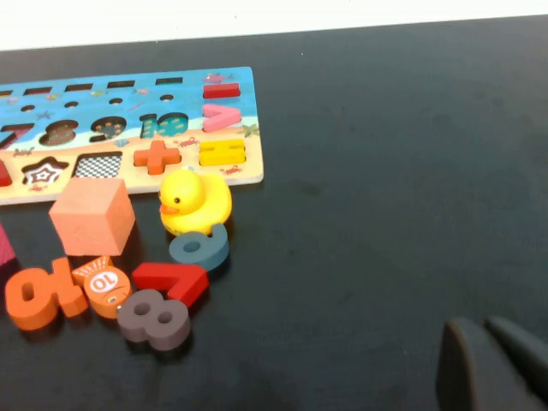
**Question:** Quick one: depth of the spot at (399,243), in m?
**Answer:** 0.30 metres.

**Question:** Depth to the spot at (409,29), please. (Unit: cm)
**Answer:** 52 centimetres.

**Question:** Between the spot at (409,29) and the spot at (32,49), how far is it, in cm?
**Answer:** 38 centimetres.

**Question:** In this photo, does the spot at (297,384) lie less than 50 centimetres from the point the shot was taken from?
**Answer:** Yes.

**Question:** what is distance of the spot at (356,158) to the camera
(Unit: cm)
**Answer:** 36 centimetres.

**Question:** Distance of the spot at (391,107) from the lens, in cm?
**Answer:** 41 centimetres.

